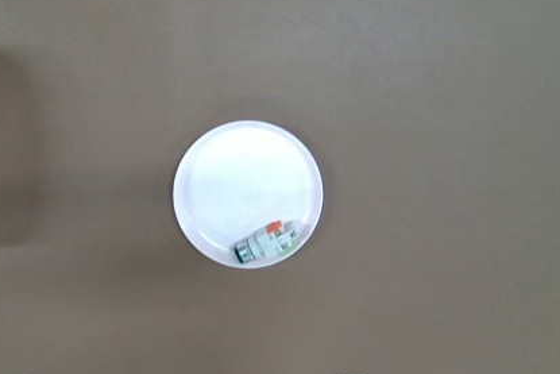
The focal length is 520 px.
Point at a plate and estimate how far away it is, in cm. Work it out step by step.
Location: (248, 174)
Edge pixels: (173, 194), (321, 194)
Size in pixels = 321 − 173 = 148 px
Physical size ≈ 18.5 cm
Distance = focal length × physical size ÷ size in pixels = 520 × 18.5 ÷ 148 = 65.0 cm
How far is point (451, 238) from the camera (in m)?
0.660
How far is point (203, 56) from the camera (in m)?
0.634
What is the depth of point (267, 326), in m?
0.696
